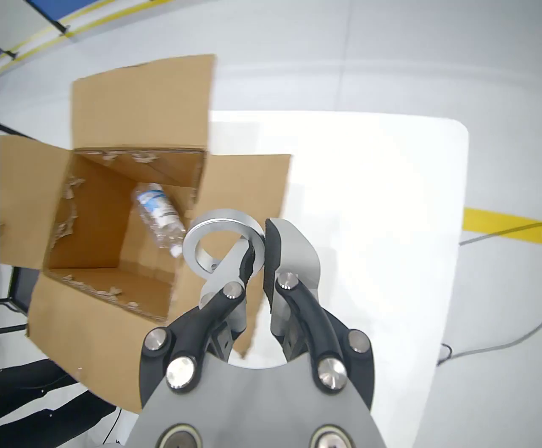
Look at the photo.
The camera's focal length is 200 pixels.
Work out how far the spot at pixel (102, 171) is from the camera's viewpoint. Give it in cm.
40.3 centimetres
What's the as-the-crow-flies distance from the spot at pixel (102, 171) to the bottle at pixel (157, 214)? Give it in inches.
5.5 inches
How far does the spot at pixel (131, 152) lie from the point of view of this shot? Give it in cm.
31.7 centimetres
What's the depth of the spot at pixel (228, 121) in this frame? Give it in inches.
18.4 inches
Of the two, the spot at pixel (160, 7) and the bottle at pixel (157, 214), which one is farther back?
The spot at pixel (160, 7)
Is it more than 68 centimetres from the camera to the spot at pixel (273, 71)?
Yep
